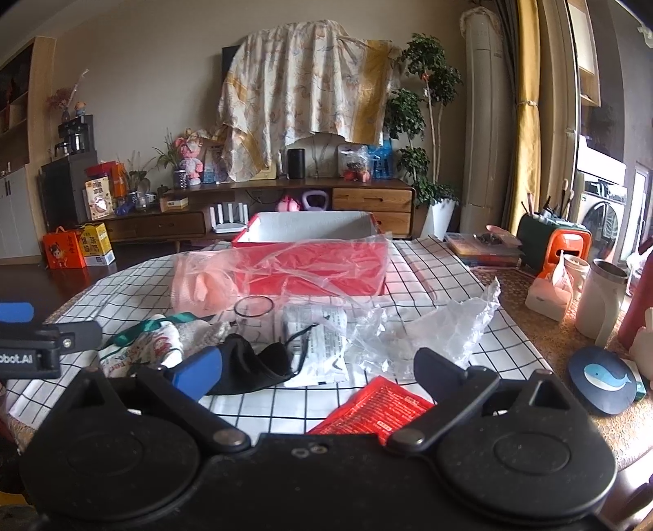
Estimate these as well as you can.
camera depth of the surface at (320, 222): 0.71 m
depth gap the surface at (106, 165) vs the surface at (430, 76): 0.37 m
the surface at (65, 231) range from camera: 1.77 m
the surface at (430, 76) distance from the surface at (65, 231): 2.89 m
